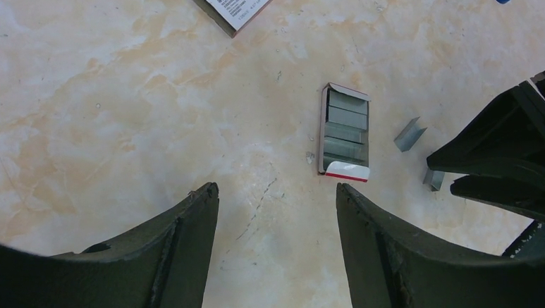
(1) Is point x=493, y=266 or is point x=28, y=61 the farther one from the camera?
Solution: point x=28, y=61
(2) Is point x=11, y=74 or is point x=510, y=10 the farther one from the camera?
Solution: point x=510, y=10
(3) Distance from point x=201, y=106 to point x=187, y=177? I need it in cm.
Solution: 4.8 centimeters
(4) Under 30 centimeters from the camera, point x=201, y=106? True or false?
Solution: true
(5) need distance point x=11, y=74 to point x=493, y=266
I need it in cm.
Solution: 21.4 centimeters
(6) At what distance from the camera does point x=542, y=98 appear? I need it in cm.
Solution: 18.3 centimeters
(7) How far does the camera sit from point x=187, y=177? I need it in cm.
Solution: 18.6 centimeters
